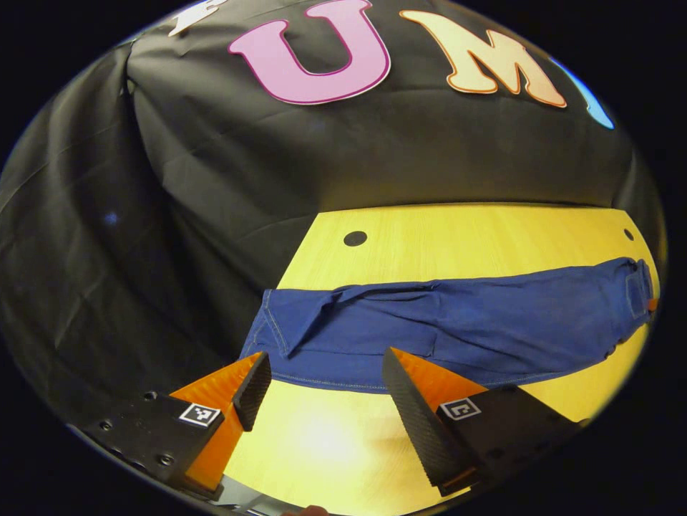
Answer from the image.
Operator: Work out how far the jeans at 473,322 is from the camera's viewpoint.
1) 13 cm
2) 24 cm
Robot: 2
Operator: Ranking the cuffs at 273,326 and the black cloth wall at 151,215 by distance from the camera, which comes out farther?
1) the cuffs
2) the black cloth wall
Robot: 2
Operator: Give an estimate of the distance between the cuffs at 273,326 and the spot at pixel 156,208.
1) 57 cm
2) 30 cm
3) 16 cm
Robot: 1
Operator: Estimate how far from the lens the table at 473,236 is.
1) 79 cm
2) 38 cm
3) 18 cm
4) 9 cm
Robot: 2
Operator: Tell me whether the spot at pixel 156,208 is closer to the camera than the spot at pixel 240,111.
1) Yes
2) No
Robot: 2
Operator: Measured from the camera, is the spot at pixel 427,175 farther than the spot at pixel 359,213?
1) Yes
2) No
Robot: 2
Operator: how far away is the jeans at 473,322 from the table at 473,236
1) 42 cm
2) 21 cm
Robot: 2
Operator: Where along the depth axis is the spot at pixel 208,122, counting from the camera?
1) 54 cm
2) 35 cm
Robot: 2
